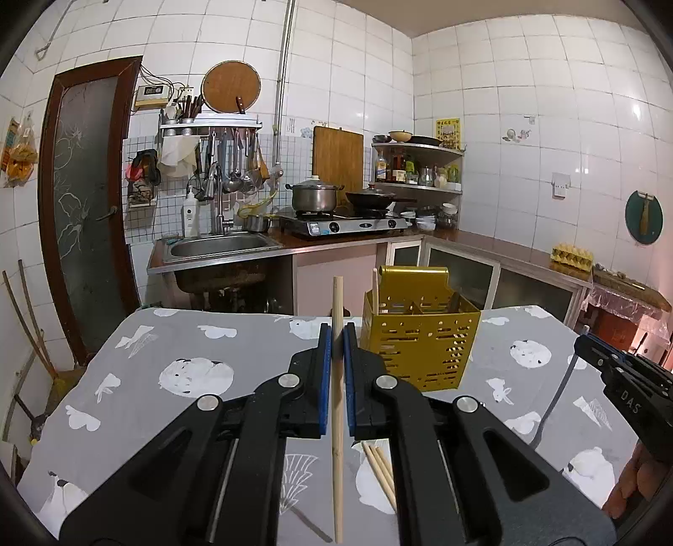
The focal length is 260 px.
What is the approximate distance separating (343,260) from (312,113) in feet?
3.48

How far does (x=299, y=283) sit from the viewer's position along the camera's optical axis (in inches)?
47.37

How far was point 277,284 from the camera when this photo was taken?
1.27 metres

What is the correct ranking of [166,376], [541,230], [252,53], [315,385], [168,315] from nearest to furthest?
[315,385] → [166,376] → [168,315] → [252,53] → [541,230]

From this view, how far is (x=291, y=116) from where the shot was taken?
4.828 ft

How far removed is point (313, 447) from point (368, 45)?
2.52m

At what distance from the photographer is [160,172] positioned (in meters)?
1.05

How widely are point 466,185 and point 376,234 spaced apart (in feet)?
3.36

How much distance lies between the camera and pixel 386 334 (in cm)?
30.5

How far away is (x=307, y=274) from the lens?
1.22 metres

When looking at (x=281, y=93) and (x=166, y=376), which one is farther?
(x=281, y=93)

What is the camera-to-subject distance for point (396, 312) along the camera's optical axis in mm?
377

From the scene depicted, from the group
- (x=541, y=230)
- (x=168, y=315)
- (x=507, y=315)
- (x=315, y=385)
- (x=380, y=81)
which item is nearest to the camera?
(x=315, y=385)

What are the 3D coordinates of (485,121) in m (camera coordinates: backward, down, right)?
(-1.556, -1.151, 1.169)

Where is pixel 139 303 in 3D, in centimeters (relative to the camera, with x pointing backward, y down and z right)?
(-122.6, 21.4, -118.4)

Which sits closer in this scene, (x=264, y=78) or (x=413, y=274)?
(x=413, y=274)

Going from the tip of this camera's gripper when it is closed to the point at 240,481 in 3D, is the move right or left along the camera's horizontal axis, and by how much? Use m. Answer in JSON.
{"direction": "left", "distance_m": 0.020}

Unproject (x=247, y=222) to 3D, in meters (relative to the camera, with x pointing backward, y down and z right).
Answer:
(-1.448, -0.263, -0.525)

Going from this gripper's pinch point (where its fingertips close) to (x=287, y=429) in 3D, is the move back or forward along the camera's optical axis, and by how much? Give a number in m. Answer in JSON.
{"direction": "back", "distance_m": 0.066}

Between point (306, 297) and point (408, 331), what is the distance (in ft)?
3.20

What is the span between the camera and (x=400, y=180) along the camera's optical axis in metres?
1.88

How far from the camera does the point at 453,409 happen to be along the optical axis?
62 millimetres

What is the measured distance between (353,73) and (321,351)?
7.150ft

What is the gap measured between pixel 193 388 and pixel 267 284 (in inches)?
43.16

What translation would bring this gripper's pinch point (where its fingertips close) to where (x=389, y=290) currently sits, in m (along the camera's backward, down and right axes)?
(-0.237, -0.003, 0.076)

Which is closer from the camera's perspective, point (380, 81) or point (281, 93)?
point (281, 93)

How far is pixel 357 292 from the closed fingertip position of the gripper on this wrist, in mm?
1369
